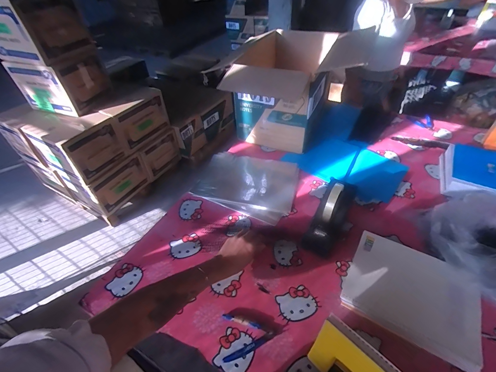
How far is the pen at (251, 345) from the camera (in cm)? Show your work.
Edges: (223, 362), (273, 333)
Actual span across the line of sight ≈ 11.4 cm
Span in pixels = √((273 − 223)² + (362 − 333)²) = 58 px
Focal length ≈ 260 px
Distance = focal length × actual span ÷ span in pixels = 260 × 11.4 ÷ 58 = 51.1 cm
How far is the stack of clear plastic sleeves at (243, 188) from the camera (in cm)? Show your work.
Edges: (207, 166), (293, 199)
Actual span across the line of sight ≈ 30.9 cm
Span in pixels = √((293 − 207)² + (199 − 166)²) = 92 px
Distance = focal length × actual span ÷ span in pixels = 260 × 30.9 ÷ 92 = 87.3 cm
